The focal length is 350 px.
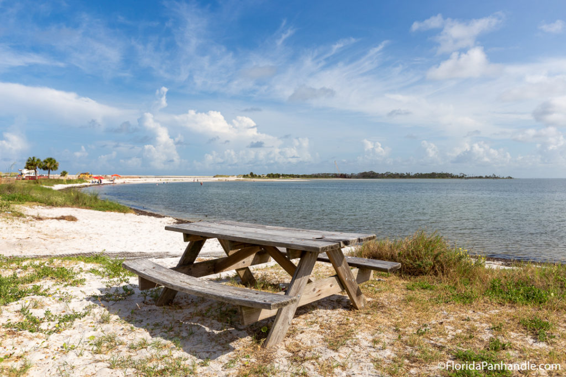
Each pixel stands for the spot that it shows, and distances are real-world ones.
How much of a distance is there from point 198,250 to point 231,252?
0.58 meters

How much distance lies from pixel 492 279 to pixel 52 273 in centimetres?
708

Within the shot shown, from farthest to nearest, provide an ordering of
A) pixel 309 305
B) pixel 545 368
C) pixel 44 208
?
pixel 44 208 > pixel 309 305 > pixel 545 368

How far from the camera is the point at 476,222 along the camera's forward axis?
2152cm

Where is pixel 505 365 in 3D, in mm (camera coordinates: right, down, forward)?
(2031, 1615, 3225)

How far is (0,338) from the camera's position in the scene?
3525 millimetres

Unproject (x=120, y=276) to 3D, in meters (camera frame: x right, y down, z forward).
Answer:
(-2.69, 1.45, 5.84)

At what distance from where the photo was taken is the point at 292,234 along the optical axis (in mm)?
4438

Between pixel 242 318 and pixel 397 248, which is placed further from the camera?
pixel 397 248

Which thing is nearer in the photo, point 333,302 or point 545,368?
point 545,368

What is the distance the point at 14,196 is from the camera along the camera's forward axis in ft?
57.9

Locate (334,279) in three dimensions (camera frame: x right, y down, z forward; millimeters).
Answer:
(672, 1185, 4590)

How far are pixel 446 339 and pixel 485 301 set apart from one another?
5.34 feet

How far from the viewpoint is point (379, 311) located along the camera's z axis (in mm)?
4754

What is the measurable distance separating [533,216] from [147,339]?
30.0 meters

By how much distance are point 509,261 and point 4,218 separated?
16201 mm

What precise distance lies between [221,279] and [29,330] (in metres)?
3.01

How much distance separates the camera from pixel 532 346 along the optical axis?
3.63 meters

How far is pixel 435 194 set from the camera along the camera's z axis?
58.5m

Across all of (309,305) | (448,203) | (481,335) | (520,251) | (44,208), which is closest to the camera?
(481,335)

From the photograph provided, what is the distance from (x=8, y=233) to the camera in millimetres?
9805

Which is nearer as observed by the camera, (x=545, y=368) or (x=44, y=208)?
(x=545, y=368)

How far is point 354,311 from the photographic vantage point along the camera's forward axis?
15.7ft
